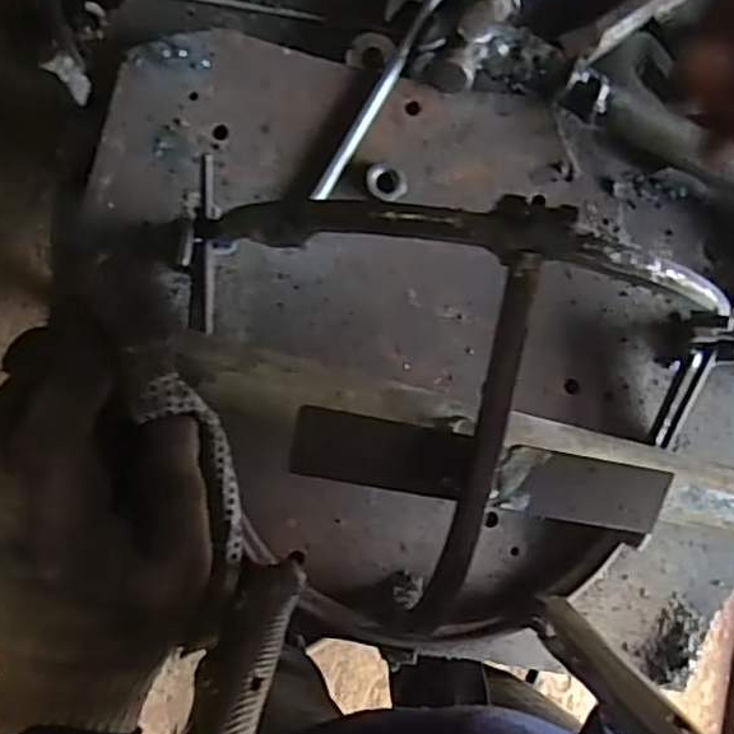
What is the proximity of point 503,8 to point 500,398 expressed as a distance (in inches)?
8.79

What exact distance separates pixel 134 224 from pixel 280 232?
109mm

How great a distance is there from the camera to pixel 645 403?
0.379 m

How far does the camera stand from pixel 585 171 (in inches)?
14.93

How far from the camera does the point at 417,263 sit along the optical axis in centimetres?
36.4

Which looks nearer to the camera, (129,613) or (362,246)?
(129,613)

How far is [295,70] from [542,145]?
0.130 m

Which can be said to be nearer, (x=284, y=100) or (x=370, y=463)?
(x=370, y=463)

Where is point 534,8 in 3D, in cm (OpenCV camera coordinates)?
(9.2, -19.6, 39.9)

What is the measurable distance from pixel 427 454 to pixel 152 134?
20.6 cm

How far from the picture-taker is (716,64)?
0.201 meters

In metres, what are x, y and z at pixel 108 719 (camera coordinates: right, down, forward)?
(-0.100, 0.137, 0.291)

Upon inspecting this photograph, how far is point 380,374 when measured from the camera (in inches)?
14.31

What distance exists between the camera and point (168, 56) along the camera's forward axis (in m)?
0.354

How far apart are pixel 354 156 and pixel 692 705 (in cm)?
129.5

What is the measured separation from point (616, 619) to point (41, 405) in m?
0.289

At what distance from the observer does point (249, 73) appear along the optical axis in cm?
35.9

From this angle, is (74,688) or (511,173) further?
(511,173)

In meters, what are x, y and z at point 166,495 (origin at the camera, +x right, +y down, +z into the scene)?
(-0.080, 0.051, 0.299)

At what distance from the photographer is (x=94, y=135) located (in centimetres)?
35.2

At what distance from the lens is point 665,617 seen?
0.377 metres
